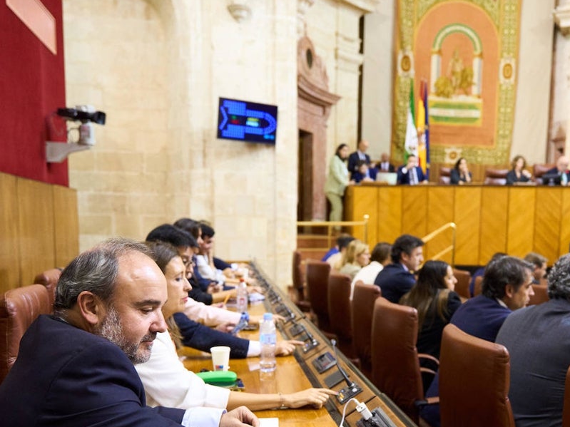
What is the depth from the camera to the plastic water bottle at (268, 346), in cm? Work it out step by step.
Edges: (267, 312), (268, 371)
Physical span across the view ≈ 25.1 cm
Span in pixels = √((268 - 267)² + (371 - 312)²) = 59 px
Focal length ≈ 600 px
Depth = focal length × physical span / span in pixels = 600 × 25.1 / 59 = 255.3 cm
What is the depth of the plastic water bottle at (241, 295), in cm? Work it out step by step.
Edges: (241, 281), (242, 312)
Physical span across the view ≈ 20.9 cm
Span in pixels = √((242 - 241)² + (312 - 281)²) = 31 px
Depth = focal length × physical span / span in pixels = 600 × 20.9 / 31 = 404.5 cm
